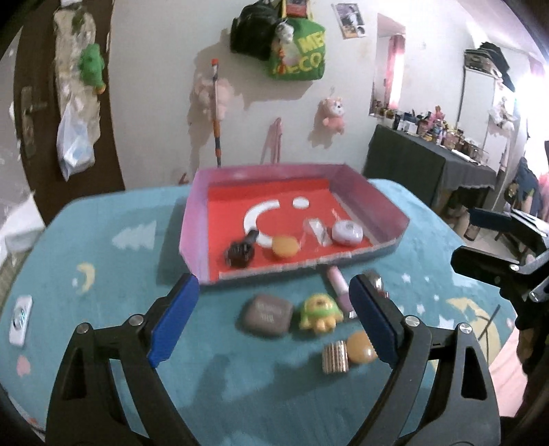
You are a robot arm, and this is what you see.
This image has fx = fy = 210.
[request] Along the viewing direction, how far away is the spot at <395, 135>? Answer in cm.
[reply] 118.5
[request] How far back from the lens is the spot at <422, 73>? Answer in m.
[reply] 1.131
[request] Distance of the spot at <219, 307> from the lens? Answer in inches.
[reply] 8.8
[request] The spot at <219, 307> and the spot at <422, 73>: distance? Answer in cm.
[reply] 209.5
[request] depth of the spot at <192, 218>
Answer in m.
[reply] 0.284
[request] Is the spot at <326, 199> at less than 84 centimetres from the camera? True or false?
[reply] True
